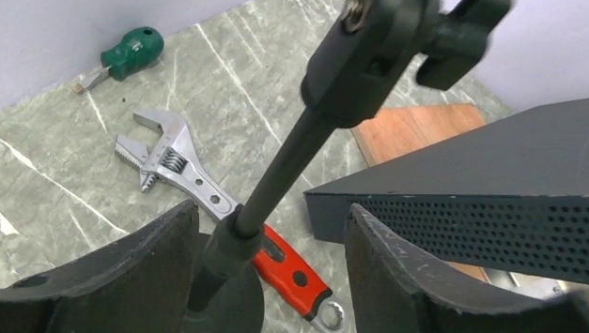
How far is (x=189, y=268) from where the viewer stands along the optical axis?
0.444 feet

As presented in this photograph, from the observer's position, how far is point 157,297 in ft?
0.332

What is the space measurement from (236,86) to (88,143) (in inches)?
6.37

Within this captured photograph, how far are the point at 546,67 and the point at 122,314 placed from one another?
2.271 ft

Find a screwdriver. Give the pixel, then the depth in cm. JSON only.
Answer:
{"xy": [131, 50], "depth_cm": 36.9}

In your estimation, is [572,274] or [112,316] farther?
[572,274]

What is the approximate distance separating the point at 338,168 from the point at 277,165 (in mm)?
294

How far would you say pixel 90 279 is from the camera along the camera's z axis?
77 mm

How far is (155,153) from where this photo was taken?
13.33 inches

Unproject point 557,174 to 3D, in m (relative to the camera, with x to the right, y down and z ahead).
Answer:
(0.142, 0.005, 0.220)

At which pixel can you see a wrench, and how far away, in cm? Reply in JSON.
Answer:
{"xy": [177, 165], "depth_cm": 34.4}

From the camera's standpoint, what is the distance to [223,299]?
0.296 metres

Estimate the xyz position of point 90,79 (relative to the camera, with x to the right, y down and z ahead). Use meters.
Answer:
(-0.183, -0.078, 0.358)

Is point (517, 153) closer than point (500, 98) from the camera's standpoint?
Yes

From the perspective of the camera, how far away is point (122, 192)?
0.326 meters

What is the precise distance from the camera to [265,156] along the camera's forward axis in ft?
1.319

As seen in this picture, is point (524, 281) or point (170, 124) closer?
point (170, 124)

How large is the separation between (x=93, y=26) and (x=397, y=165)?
0.297m

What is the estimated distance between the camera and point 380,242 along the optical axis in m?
0.103
